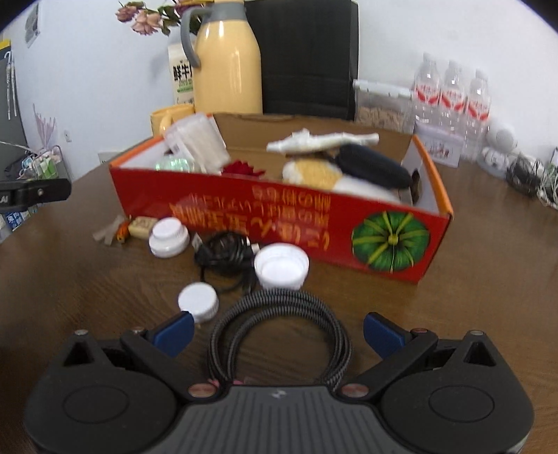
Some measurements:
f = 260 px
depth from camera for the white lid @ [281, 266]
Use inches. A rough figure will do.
8 in.

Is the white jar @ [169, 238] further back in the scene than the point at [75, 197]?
no

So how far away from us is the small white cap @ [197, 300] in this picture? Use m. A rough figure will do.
I'd estimate 0.18 m.

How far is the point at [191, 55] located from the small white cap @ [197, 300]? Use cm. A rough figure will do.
43 cm

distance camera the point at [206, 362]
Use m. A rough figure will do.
Around 0.15 m.

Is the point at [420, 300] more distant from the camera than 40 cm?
no

